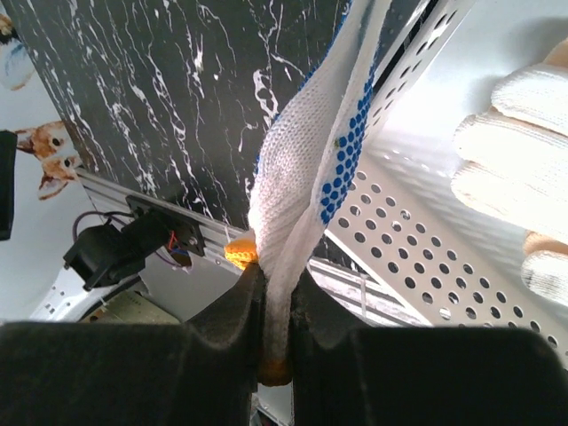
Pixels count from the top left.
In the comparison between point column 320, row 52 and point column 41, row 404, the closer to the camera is point column 41, row 404.
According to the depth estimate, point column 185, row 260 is 63.3 cm from the camera.
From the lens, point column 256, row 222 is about 11.3 cm away.
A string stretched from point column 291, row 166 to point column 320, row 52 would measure 19.3 cm.
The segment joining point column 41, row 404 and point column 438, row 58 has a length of 24.6 cm.
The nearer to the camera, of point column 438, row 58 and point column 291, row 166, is point column 291, row 166.
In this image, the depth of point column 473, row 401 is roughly 2.9 cm.
